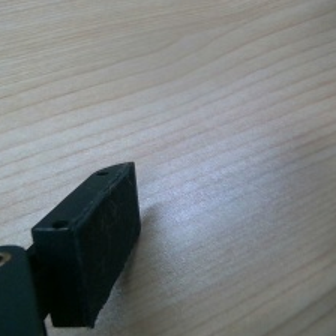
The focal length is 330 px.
How far away does point (264, 117) sit from the point where this was shot? Round it.
0.12 m.
How far is point (47, 264) away from point (5, 120)? Round it.
0.09 m.
Give me the range from the camera to point (47, 264). Round it.
0.07 m.
Estimate the camera's range to point (297, 264). Round it.
0.09 m.
Estimate how far from the lens point (123, 44) is. Round it.
0.15 m.
What's the range from the camera to point (312, 27)? Round it.
0.14 m.
Tell me the distance from the camera to point (5, 120). Round it.
0.14 m.
